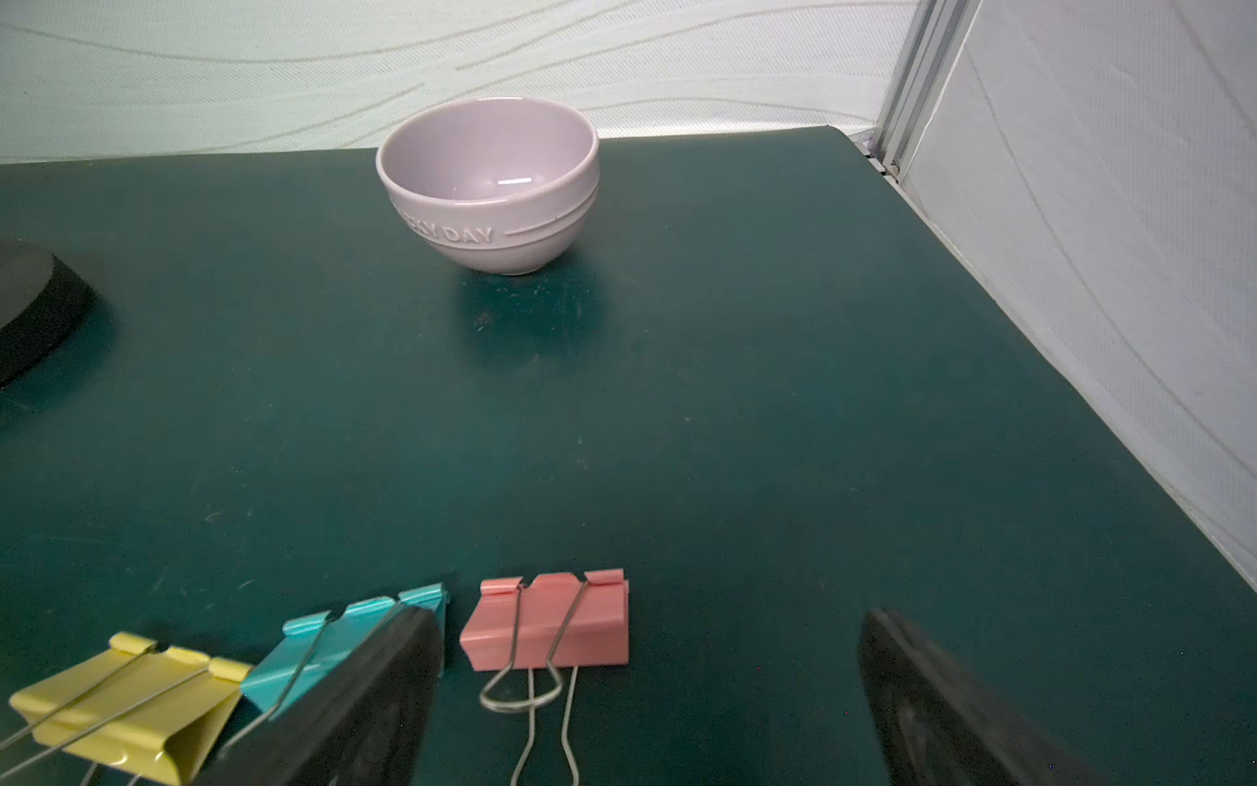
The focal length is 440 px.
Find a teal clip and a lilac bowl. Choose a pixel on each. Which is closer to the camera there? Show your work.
Teal clip: at (320, 648), depth ≈ 14.6 cm
Lilac bowl: at (491, 183), depth ≈ 29.8 cm
Comparison: 14.6 < 29.8
Closer to the camera: teal clip
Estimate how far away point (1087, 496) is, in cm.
20.4
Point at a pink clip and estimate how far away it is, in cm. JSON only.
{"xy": [544, 631], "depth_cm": 14.7}
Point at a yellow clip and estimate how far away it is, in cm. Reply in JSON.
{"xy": [128, 701], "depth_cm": 13.5}
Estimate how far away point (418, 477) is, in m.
0.198
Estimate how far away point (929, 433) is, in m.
0.222
